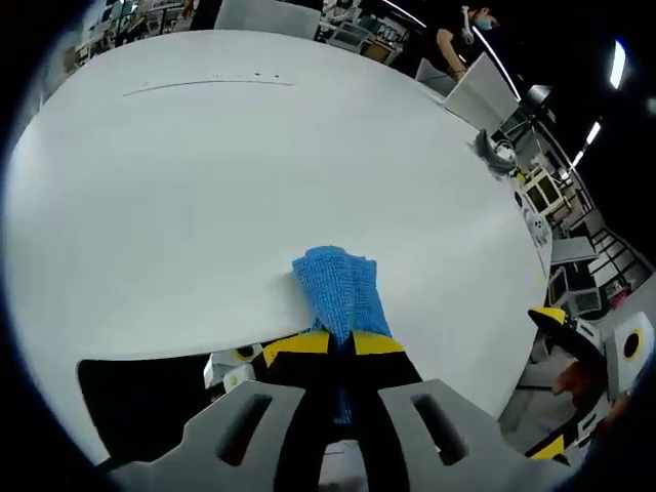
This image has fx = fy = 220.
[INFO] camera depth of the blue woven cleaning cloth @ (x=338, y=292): 4.9 inches
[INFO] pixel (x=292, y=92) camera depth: 11.0 inches
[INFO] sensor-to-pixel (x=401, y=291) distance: 6.9 inches
